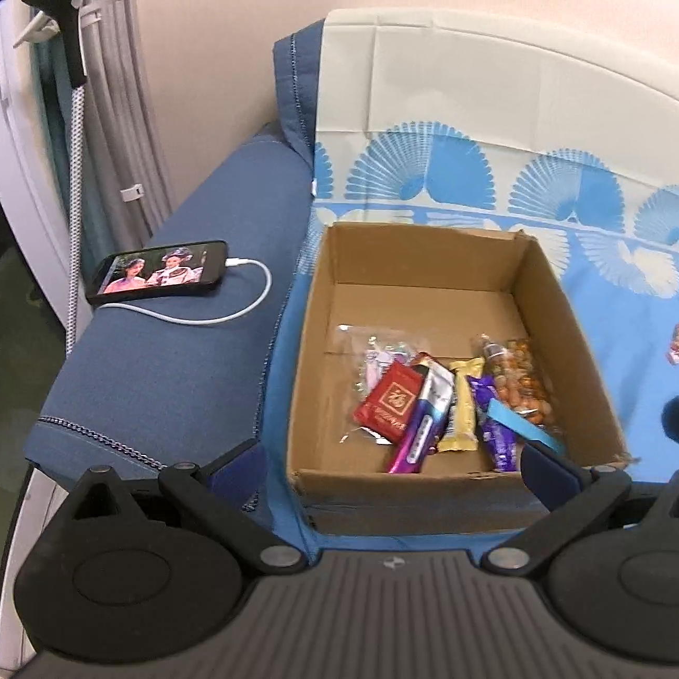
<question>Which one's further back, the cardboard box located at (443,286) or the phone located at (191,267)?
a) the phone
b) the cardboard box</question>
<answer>b)</answer>
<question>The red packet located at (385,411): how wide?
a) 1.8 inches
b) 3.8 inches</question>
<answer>a)</answer>
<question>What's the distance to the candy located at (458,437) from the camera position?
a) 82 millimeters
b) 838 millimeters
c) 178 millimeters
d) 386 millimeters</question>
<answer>d)</answer>
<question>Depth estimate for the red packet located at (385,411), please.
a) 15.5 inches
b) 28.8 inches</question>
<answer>a)</answer>
